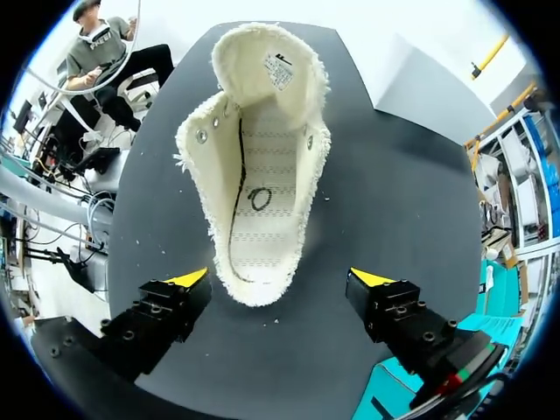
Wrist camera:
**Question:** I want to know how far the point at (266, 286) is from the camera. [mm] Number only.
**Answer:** 145

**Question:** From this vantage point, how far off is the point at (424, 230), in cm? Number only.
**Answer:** 20.3

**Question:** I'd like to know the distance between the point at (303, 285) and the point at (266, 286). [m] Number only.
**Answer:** 0.050

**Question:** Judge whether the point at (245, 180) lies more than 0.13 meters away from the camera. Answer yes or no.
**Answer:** Yes.

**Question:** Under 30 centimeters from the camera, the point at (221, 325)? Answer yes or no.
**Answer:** Yes.

